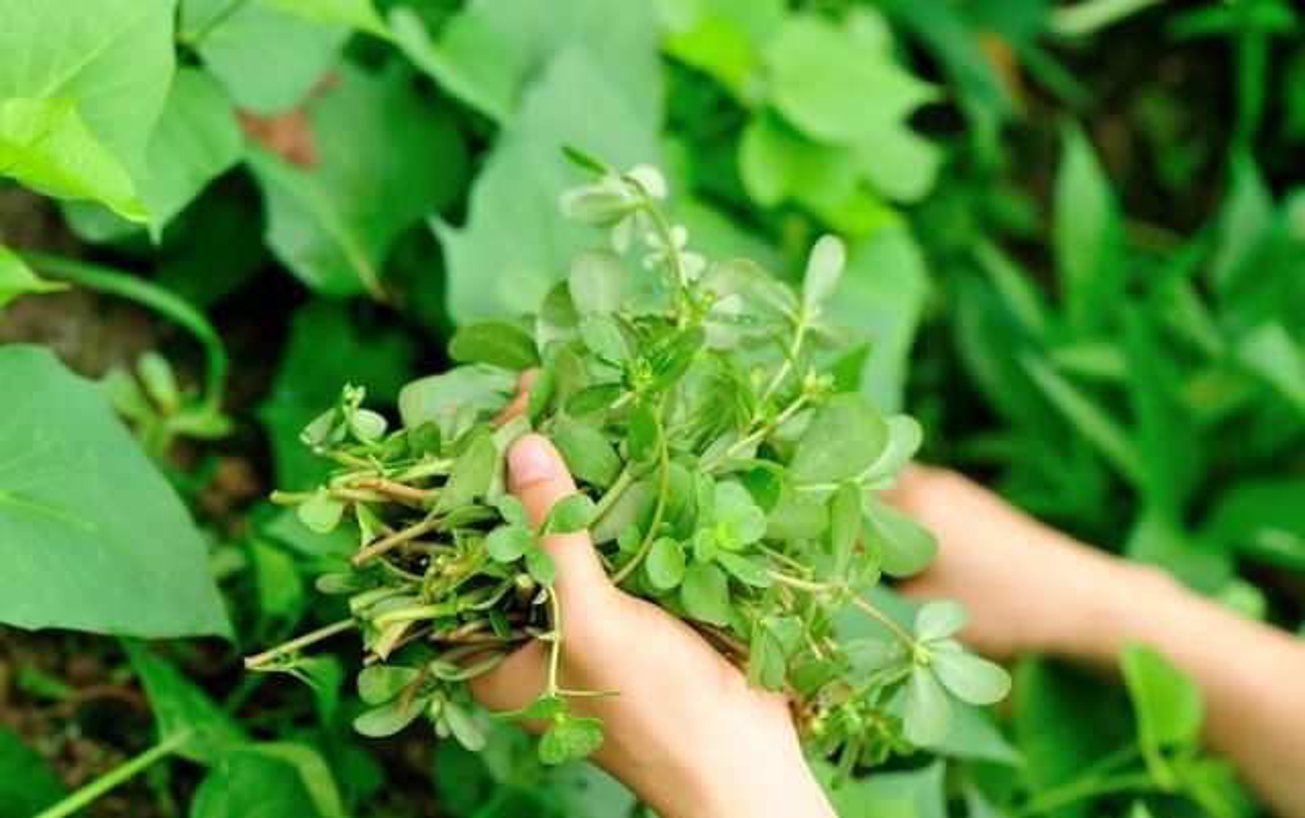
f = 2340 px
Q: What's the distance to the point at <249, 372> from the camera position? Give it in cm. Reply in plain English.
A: About 99.4 cm.
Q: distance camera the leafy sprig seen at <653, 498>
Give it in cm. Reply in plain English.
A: It's roughly 71.9 cm from the lens.
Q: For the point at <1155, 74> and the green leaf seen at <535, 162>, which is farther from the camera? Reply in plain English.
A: The point at <1155, 74> is more distant.
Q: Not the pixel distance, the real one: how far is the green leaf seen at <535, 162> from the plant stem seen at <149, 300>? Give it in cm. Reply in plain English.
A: roughly 16.3 cm
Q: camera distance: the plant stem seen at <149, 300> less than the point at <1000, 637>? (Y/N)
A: Y
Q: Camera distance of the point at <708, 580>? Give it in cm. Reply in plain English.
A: Maybe 71.3 cm.
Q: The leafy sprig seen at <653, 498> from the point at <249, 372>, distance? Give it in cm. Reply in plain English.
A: Close to 32.7 cm.
